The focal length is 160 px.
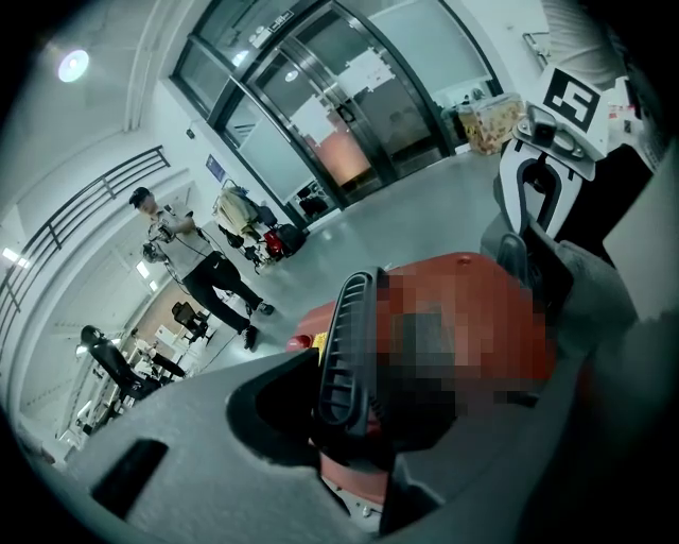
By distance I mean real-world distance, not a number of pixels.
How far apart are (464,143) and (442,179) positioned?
875 mm

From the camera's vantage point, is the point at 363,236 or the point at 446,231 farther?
the point at 363,236

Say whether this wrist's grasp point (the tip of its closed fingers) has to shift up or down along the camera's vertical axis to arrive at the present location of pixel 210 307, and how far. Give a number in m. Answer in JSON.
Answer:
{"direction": "down", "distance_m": 0.241}

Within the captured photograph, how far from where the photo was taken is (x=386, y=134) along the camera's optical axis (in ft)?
5.089

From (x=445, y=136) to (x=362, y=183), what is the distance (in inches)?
48.44

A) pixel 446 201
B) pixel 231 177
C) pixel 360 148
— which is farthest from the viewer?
pixel 231 177

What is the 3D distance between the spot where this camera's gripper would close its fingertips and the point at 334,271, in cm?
109.8

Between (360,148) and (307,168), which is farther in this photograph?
(307,168)

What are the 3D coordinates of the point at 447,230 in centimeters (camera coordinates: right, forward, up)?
(59.0, 75.8, 22.2)

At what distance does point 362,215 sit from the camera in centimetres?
175.3

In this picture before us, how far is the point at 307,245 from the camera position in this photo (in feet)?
7.397

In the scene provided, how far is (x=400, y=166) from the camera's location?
5.833 feet

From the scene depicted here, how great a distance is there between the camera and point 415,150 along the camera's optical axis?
158.5 cm

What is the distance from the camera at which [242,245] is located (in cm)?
298.4

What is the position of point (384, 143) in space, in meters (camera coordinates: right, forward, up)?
(0.572, 1.638, 1.577)

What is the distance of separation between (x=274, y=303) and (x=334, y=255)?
0.757m

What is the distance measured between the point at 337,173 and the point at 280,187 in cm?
105.7

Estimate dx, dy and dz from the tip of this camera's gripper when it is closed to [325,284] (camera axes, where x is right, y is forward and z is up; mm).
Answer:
(-105, 1045, -44)

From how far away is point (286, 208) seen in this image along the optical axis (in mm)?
2734

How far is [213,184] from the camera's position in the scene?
226.7 centimetres

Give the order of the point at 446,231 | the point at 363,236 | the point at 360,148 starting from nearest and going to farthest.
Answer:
1. the point at 446,231
2. the point at 363,236
3. the point at 360,148

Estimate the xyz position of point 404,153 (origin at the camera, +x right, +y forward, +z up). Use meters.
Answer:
(0.829, 1.654, 1.471)

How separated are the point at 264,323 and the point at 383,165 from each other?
7.524ft

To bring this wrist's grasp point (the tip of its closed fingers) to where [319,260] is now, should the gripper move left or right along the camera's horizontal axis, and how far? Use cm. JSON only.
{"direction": "left", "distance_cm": 18.9}

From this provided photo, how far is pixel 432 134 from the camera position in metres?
1.383

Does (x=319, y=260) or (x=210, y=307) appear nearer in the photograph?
(x=210, y=307)

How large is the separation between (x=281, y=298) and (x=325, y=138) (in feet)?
6.757
